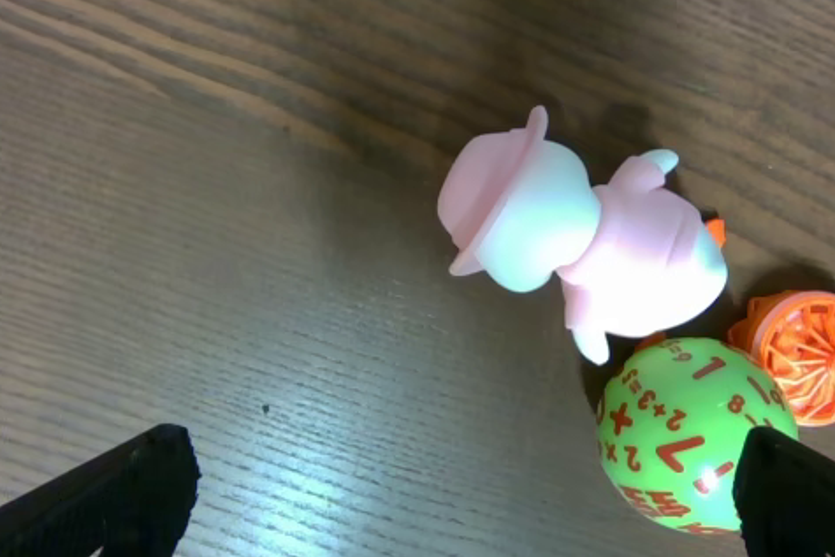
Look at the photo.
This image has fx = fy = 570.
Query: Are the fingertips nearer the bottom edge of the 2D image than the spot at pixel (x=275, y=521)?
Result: No.
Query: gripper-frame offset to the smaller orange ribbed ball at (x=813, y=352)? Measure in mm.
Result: 136 to the right, then 55 down, then 106 forward
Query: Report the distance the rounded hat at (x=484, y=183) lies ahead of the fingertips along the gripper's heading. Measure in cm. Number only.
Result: 10.5
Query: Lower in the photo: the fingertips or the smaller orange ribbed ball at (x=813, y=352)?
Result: The fingertips.
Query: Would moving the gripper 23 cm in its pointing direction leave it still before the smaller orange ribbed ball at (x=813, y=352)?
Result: No.
